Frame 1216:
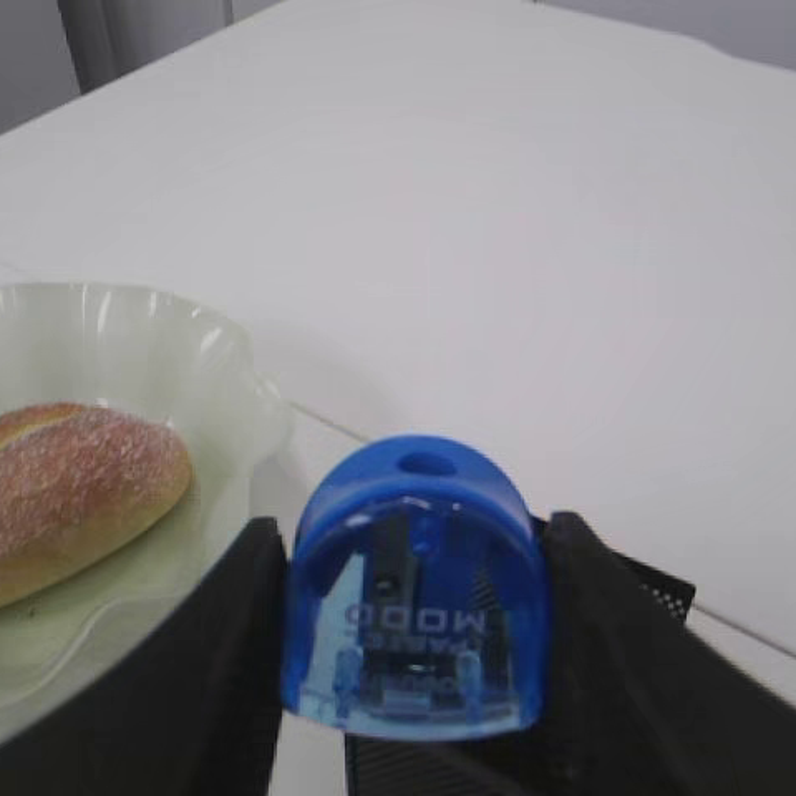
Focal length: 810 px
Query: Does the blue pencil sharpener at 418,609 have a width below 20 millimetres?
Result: no
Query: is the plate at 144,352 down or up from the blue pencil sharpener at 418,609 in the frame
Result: up
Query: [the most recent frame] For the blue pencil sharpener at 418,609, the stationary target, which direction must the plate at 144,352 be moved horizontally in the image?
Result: right
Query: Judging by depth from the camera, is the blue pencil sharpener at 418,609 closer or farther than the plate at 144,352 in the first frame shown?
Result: closer
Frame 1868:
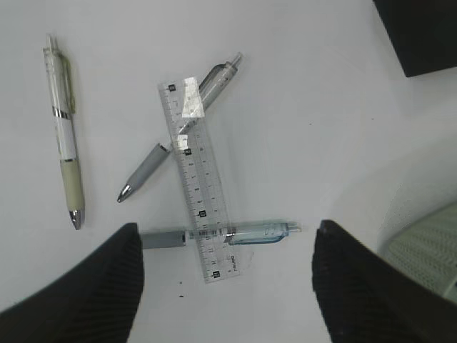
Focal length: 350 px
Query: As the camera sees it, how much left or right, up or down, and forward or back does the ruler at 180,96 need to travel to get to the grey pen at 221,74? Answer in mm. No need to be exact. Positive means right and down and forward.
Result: (33, -15, -6)
